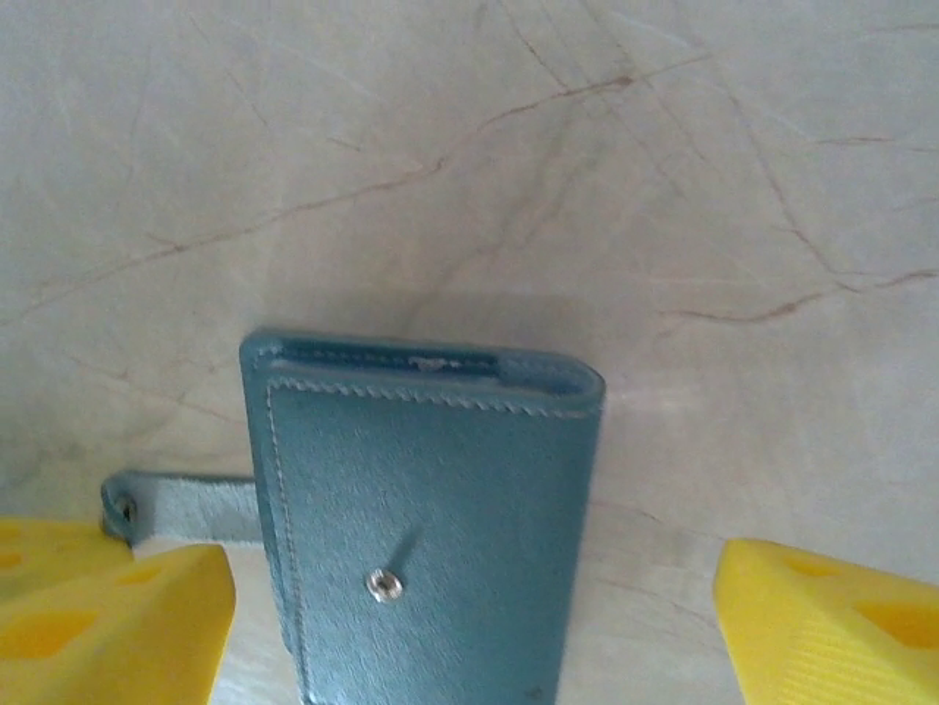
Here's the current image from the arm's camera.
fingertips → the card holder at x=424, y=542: 1.3 inches
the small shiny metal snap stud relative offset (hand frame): left: 0.8 inches, down: 1.3 inches, forward: 1.0 inches
